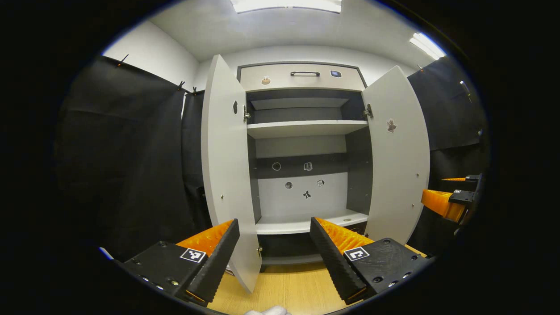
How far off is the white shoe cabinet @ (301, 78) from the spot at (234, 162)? 14.6 inches.
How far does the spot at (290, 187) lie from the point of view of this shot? 25.8 inches.
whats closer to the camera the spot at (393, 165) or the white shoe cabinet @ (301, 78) The spot at (393, 165).
